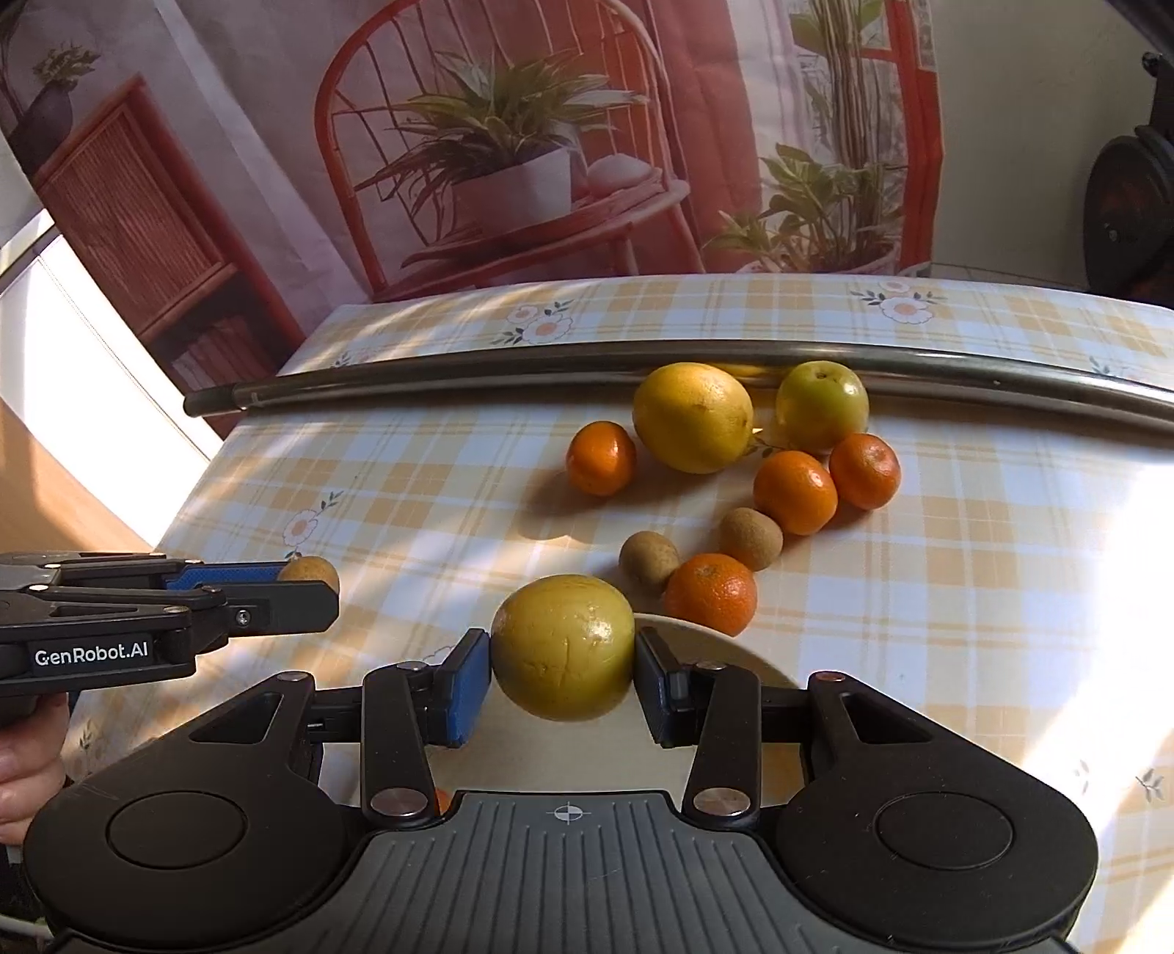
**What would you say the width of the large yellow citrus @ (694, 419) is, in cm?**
Roughly 5.9 centimetres.

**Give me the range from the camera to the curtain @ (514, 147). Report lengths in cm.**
I'd estimate 52.3 centimetres.

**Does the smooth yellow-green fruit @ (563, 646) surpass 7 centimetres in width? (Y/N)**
N.

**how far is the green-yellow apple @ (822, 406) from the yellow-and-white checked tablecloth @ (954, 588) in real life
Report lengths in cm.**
Close to 10.5 centimetres.

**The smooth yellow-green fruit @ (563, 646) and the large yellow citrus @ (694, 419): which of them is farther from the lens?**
The large yellow citrus is the more distant one.

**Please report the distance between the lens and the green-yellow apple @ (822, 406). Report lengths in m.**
Approximately 0.235 metres.

